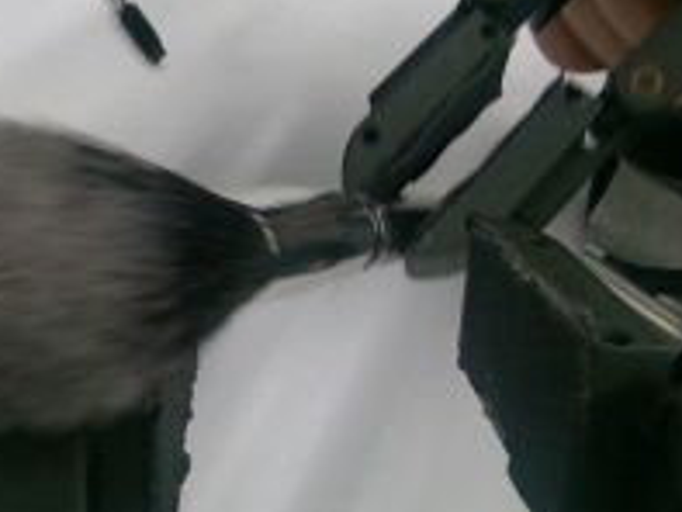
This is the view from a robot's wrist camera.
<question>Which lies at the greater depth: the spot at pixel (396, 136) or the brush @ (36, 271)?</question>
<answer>spot at pixel (396, 136)</answer>
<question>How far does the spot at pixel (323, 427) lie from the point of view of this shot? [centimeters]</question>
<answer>20.0</answer>
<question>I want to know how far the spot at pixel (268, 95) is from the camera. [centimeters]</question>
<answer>26.9</answer>
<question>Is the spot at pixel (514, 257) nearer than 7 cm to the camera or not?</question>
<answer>No</answer>
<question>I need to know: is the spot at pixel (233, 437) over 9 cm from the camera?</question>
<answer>Yes</answer>
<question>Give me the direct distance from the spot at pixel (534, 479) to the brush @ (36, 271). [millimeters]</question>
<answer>57</answer>
